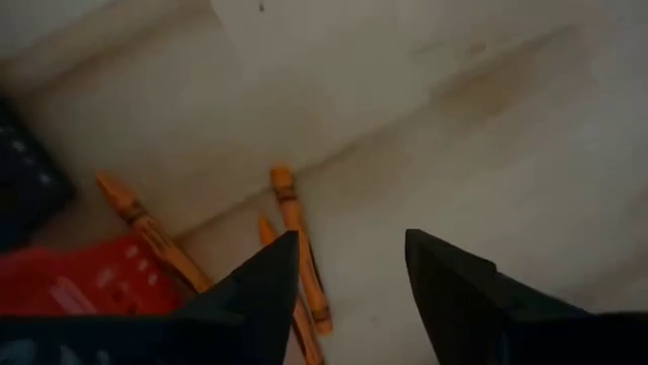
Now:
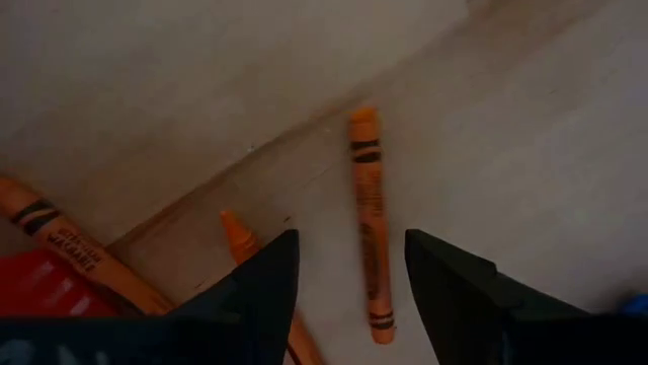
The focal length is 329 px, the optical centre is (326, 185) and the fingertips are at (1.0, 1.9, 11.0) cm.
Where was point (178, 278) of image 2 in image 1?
[219, 264]
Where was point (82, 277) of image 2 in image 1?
[156, 257]
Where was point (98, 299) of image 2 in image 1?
[164, 274]
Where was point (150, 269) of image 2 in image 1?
[200, 256]
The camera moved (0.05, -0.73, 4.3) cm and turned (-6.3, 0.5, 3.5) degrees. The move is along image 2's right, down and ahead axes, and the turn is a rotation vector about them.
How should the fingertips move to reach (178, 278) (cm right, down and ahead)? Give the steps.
Same point in image 1: (219, 264)
Lens distortion: small
With the camera's turn undone = (219, 264) rotated by (6.3, -0.5, -3.5) degrees = (222, 233)
Parallax in y = 233 - 278 = -45 px
Pixels from centre = 233 - 185 = 48 px
Depth = (focal length · move down - pixels from centre · move ahead) / parallax = (329 · (-0.73) - 48 · 4.3) / (-45) = (-240.17 - 206.4) / (-45) = -446.57 / (-45) = 9.9 cm
Right of the camera = (x - centre x) · depth / focal length = (178 - 326) · 9.9 / 329 = -4.5 cm
Down from the camera = (y - centre y) · depth / focal length = (278 - 185) · 9.9 / 329 = 2.8 cm
Offset = (right, down, depth) - fingertips = (-4.5, 2.8, 9.9) - (1.0, 1.9, 11.0) = (-5.5, 0.9, -1.1) cm
Between the fingers? no
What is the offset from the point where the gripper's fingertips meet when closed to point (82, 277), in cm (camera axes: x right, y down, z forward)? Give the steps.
Same point in image 1: (156, 257)
Lens distortion: small
With the camera's turn undone = (156, 257) rotated by (6.3, -0.5, -3.5) degrees = (159, 230)
Parallax in x = 159 - 82 = 77 px
Pixels from centre = 159 - 326 = -167 px
Depth = (focal length · move right - pixels from centre · move ahead) / parallax = (329 · 0.05 - (-167) · 4.3) / 77 = (16.45 - (-718.1)) / 77 = 734.55 / 77 = 9.5 cm
Right of the camera = (x - centre x) · depth / focal length = (82 - 326) · 9.5 / 329 = -7.0 cm
Down from the camera = (y - centre y) · depth / focal length = (277 - 185) · 9.5 / 329 = 2.7 cm
Offset = (right, down, depth) - fingertips = (-7.0, 2.7, 9.5) - (1.0, 1.9, 11.0) = (-8.0, 0.8, -1.5) cm
Between the fingers? no
